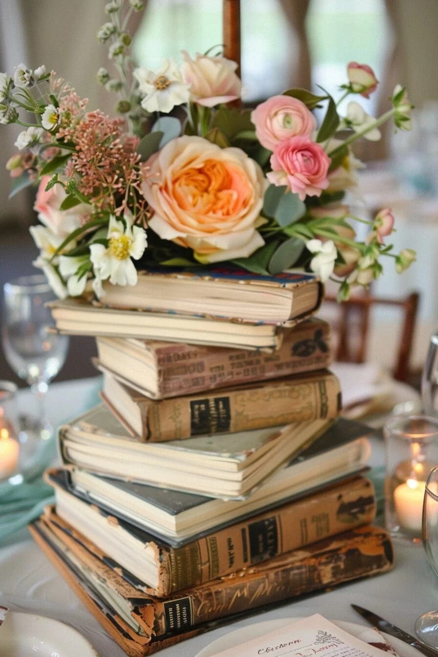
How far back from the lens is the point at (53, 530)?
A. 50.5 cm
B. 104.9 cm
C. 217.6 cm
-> B.
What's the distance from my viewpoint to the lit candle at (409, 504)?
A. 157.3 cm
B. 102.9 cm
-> B.
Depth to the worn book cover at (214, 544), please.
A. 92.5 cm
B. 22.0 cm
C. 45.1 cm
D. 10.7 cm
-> A.
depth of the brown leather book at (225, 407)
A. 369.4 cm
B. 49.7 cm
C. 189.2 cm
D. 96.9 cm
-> D.
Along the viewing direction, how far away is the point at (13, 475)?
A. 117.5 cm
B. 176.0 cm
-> A.
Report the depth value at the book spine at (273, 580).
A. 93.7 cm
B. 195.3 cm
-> A.
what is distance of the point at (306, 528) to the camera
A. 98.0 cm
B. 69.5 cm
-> A.
